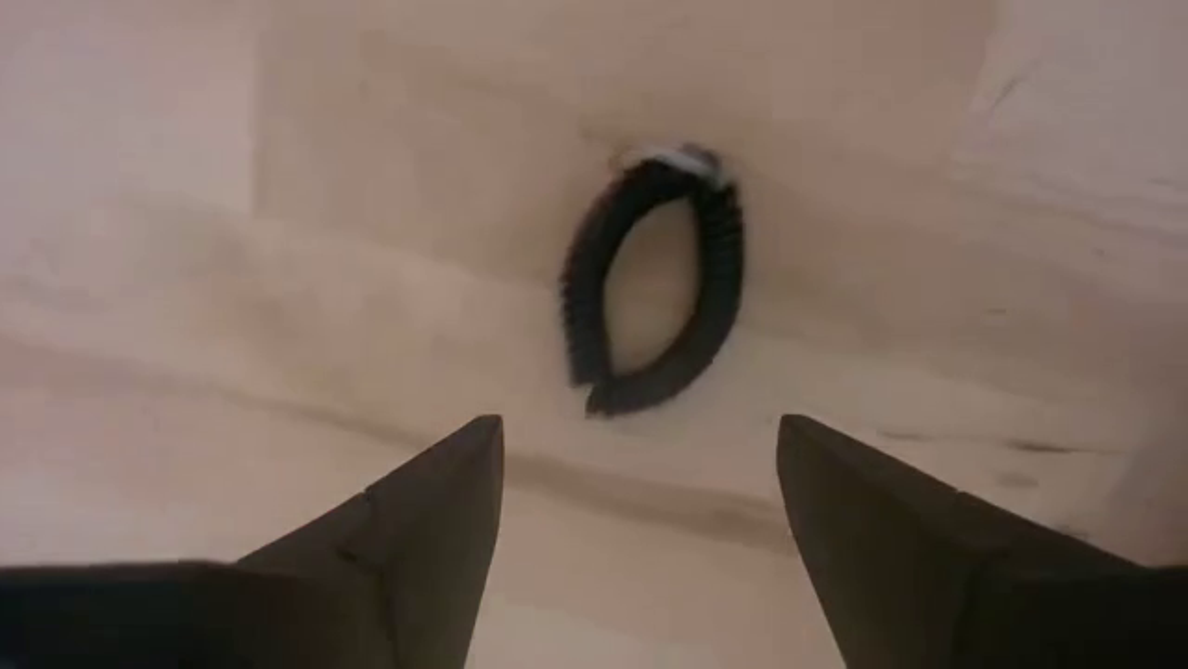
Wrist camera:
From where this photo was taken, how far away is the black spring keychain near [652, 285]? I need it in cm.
15.5 centimeters from the camera.
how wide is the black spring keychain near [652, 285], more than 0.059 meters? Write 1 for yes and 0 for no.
0
